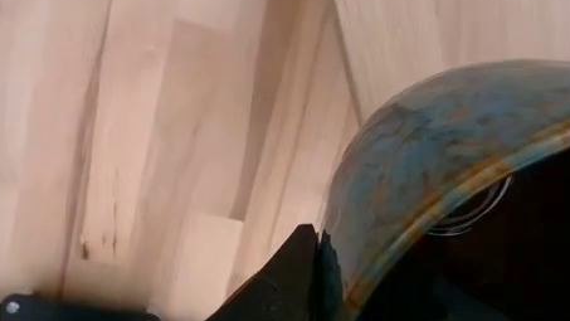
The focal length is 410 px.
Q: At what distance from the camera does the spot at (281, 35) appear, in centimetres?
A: 33.9 cm
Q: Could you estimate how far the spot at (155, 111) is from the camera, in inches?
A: 13.4 in
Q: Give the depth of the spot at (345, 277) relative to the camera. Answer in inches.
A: 2.8 in
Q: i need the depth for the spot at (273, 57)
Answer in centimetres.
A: 34.2 cm
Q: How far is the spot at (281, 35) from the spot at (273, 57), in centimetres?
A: 1.8 cm
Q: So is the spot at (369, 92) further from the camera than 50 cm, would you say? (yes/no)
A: no
